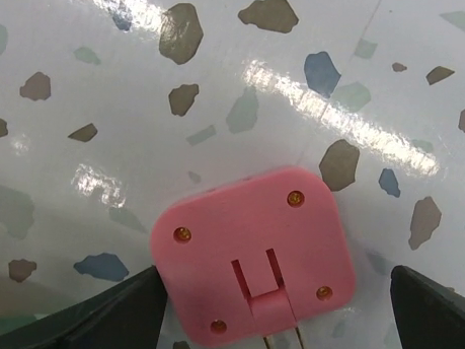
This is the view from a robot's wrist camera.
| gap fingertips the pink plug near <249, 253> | 1.9 cm |
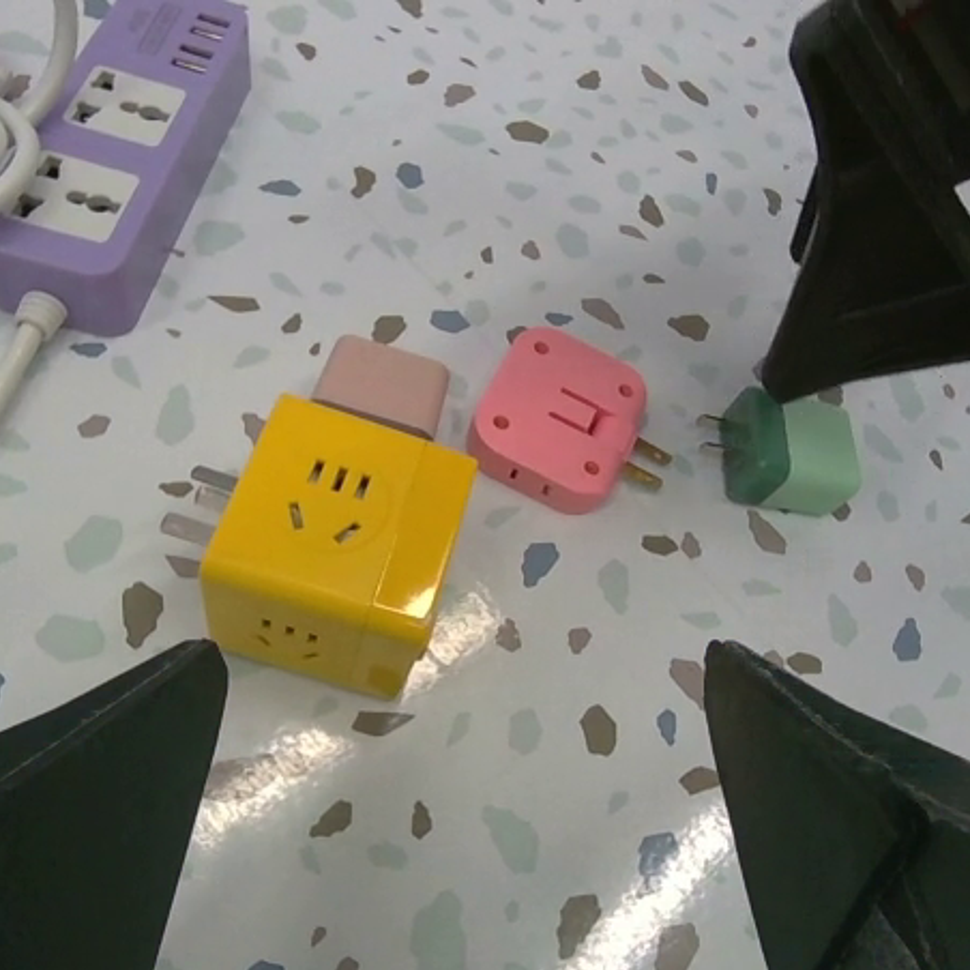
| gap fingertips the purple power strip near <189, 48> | 29.6 cm |
